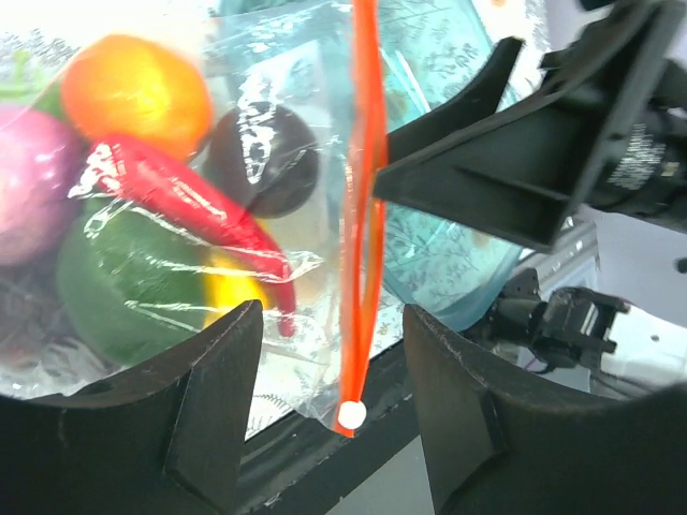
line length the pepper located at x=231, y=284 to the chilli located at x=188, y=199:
5.2 cm
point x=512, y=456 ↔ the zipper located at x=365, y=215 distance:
19.3 cm
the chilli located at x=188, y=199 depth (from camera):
20.5 cm
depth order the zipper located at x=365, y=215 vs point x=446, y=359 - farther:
the zipper located at x=365, y=215
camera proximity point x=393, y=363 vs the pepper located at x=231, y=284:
the pepper located at x=231, y=284
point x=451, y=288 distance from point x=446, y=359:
43.5 cm
